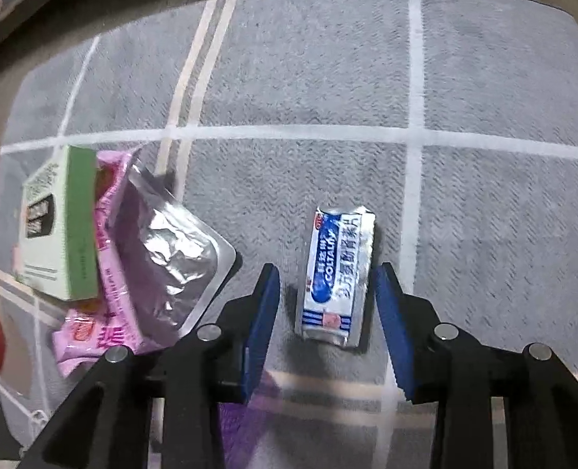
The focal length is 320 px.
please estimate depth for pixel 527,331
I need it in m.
Roughly 0.108 metres from the viewpoint.
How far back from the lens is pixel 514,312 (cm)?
Close to 11.1 centimetres.
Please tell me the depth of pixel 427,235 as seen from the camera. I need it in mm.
125 millimetres from the camera.
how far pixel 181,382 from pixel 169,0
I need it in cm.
Approximately 69.4 centimetres.
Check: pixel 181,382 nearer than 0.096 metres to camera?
yes
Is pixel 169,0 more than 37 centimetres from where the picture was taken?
yes
